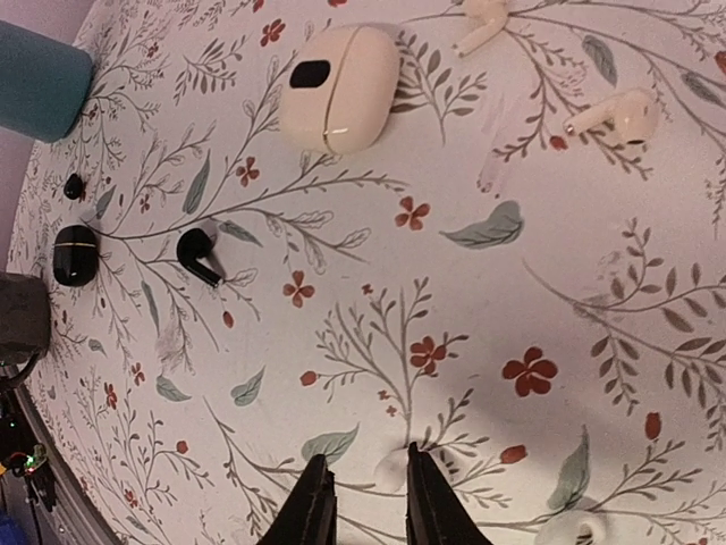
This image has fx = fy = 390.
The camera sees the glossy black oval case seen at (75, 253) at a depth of 22 centimetres.
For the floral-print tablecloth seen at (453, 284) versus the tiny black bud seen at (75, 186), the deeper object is the tiny black bud.
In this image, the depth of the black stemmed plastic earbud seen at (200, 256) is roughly 17 centimetres.
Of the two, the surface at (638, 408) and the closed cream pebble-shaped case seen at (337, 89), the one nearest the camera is the surface at (638, 408).
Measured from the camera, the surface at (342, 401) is 14 centimetres away.
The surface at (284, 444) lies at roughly 15 centimetres from the camera.
